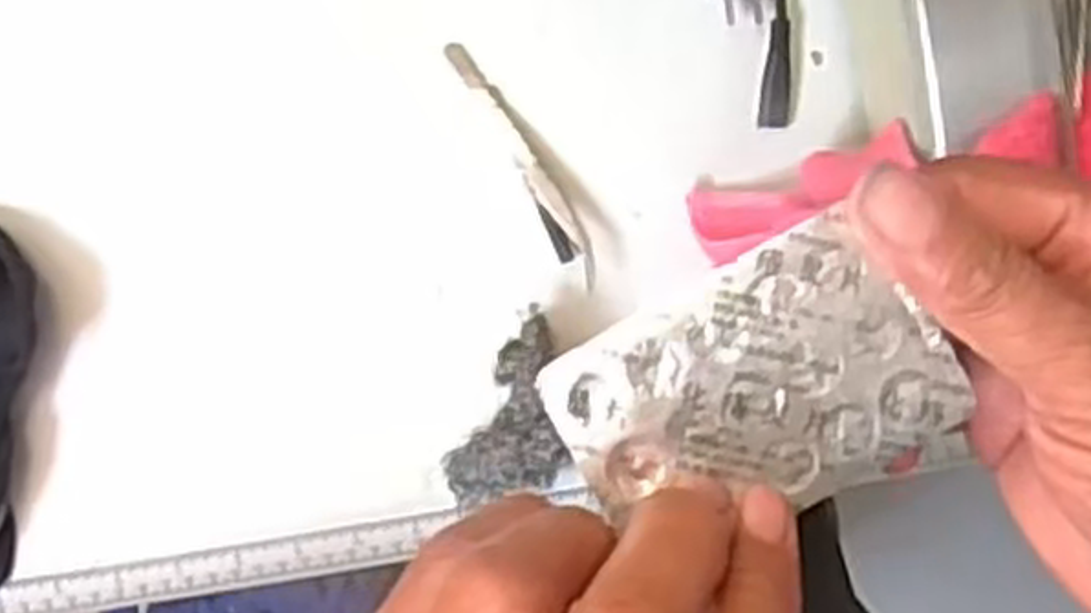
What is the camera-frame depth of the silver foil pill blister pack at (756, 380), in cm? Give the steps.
Opposite edges: (590, 495), (930, 318)
Actual size across the view ~ 8.5 cm
Size in pixels = sqrt((930 - 590)**2 + (495 - 318)**2) = 383 px
Focal length ~ 1380 px
Distance from the camera = focal length * actual size / size in pixels = 1380 * 8.5 / 383 = 30.6 cm
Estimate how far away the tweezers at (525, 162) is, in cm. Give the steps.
Opposite edges: (457, 42), (594, 287)
Actual size across the view ~ 11.9 cm
Size in pixels = sqrt((594 - 457)**2 + (287 - 42)**2) = 281 px
Distance from the camera = focal length * actual size / size in pixels = 1380 * 11.9 / 281 = 58.4 cm
